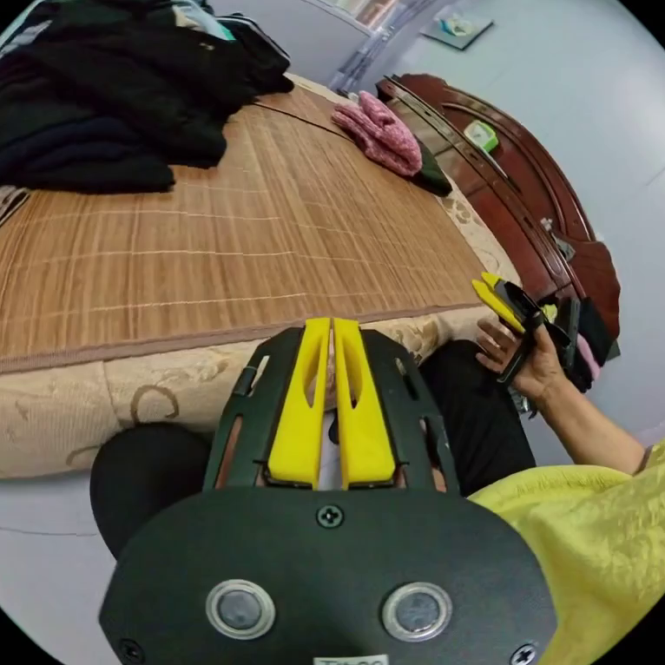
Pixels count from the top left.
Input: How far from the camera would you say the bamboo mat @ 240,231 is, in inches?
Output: 11.2 inches.
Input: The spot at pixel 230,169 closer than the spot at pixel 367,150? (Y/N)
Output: Y.
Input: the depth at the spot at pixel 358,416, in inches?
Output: 3.0 inches.
